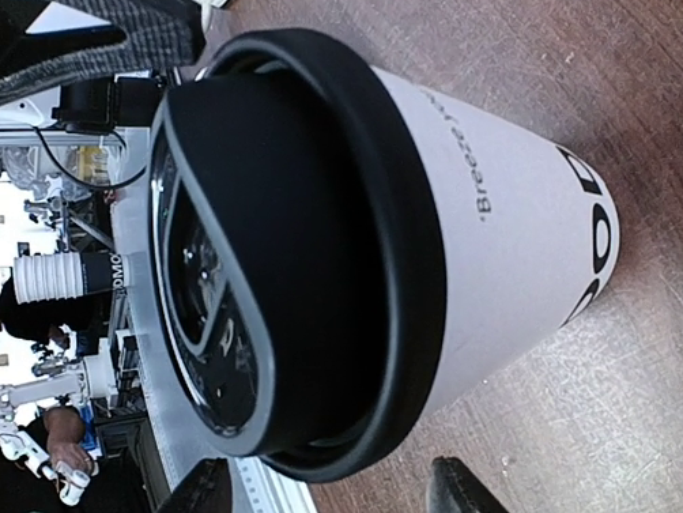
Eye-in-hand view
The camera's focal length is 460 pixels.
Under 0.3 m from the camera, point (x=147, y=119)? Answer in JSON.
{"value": false}
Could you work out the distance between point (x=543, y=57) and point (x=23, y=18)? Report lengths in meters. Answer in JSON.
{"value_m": 0.168}
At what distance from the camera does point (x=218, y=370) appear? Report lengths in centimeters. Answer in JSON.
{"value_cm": 7.8}
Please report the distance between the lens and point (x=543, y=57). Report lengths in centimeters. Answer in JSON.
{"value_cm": 14.5}
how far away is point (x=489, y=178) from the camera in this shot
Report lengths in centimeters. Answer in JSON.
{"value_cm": 7.6}
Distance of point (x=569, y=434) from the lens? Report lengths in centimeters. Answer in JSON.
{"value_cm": 14.9}
